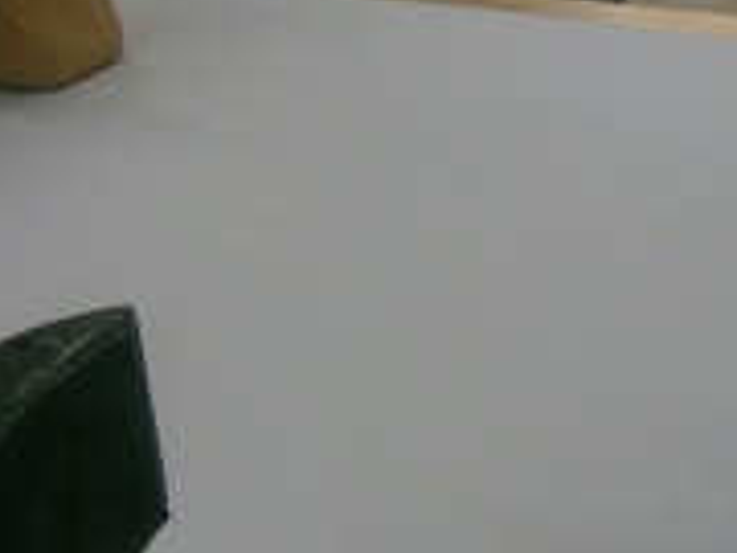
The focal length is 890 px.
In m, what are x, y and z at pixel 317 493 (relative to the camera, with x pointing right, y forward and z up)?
(-0.011, 0.202, -0.049)

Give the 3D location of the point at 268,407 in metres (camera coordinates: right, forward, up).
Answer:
(-0.024, 0.232, -0.034)

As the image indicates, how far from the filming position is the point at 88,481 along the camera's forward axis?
8.3cm

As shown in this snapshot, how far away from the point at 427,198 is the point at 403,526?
0.152 meters

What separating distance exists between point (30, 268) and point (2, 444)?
0.843 ft

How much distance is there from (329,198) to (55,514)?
0.837 ft

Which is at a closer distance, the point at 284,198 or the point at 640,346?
the point at 640,346

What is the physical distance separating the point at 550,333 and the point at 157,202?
0.553 ft

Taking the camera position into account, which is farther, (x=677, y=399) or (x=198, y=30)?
(x=198, y=30)

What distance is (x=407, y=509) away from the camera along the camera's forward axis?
0.193 m

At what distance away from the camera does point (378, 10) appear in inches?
20.53

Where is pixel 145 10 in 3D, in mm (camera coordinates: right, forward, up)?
(-126, 571, 155)

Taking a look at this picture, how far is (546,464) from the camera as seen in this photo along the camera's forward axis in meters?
0.197

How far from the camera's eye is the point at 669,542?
0.559 ft

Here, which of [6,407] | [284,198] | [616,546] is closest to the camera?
[6,407]

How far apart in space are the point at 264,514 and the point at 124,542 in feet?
0.377

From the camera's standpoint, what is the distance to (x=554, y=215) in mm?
294

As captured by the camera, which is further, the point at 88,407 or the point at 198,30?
the point at 198,30

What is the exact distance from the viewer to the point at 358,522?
192 millimetres

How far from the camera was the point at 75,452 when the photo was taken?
0.267 ft

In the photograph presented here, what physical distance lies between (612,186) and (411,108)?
0.114m

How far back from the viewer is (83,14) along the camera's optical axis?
46.0 cm

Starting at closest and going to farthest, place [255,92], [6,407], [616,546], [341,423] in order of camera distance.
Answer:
[6,407], [616,546], [341,423], [255,92]
